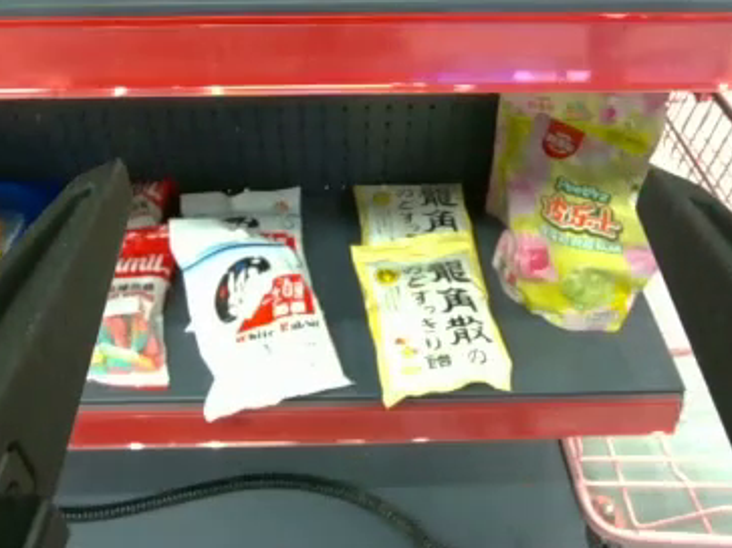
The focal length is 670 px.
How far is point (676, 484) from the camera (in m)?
0.953
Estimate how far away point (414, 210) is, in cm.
76.4
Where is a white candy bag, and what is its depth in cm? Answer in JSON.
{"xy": [257, 325], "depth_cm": 62.6}
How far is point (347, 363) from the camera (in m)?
0.647
